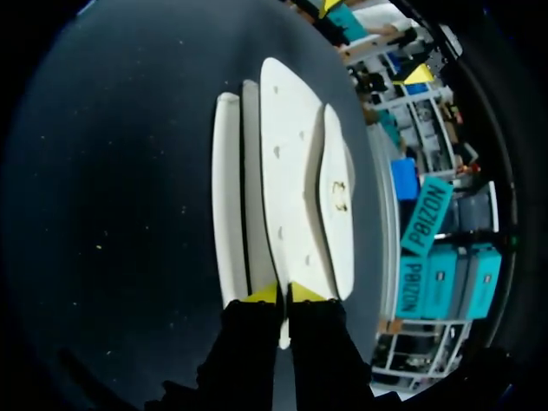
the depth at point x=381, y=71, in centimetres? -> 206.2 centimetres
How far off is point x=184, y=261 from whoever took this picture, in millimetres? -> 114 millimetres
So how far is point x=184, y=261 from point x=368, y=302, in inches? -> 16.0 inches
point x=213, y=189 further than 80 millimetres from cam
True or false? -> true
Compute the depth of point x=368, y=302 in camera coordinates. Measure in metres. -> 0.342 metres
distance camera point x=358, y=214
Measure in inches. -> 12.7 inches
